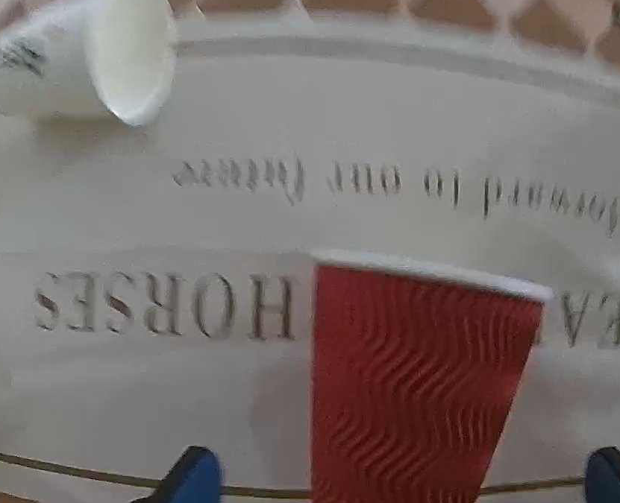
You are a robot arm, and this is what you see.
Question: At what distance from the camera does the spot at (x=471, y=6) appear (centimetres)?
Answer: approx. 23.9 centimetres

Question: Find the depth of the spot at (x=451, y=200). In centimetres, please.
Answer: approx. 22.0 centimetres

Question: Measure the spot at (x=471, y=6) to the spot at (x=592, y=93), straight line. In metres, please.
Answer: approx. 0.091 metres

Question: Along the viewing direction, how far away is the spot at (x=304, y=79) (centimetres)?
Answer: approx. 23.2 centimetres

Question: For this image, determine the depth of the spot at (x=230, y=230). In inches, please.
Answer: approx. 8.7 inches

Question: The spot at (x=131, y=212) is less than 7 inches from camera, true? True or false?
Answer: false

